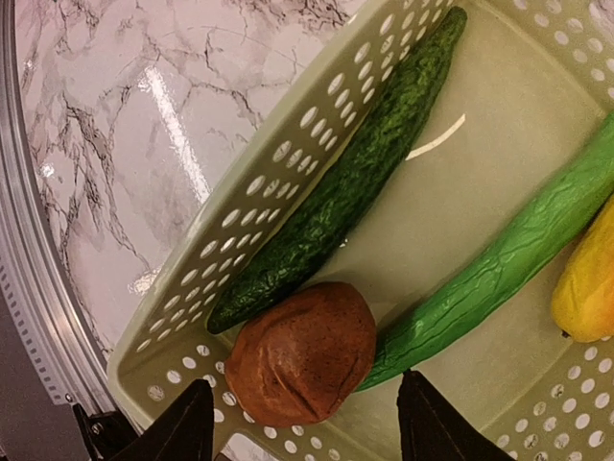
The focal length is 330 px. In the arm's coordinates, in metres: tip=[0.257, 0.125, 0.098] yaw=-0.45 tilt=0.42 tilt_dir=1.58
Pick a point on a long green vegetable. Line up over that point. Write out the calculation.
Long green vegetable: pixel (566, 206)
Spot straight below the gripper: (318, 351)
Gap right in the image ≈ 0.122 m
Gap up in the image ≈ 0.059 m
Image right, in the arm's axes = (cos(yaw), sin(yaw)) = (cos(-0.45), sin(-0.45)) = (0.900, -0.435)
Image up, in the arm's axes = (-sin(yaw), cos(yaw)) = (0.435, 0.900)
Move = gap right × image right + gap up × image up = 0.122 × (0.900, -0.435) + 0.059 × (0.435, 0.900) = (0.135, 0.000) m
New position = tip + move = (0.257, 0.125) + (0.135, 0.000) = (0.392, 0.125) m
Length of the move = √(0.135² + 0.000²) = 0.135 m
Lined up before moving (within 0.02 m)? 0.135 ≥ 0.02, so no
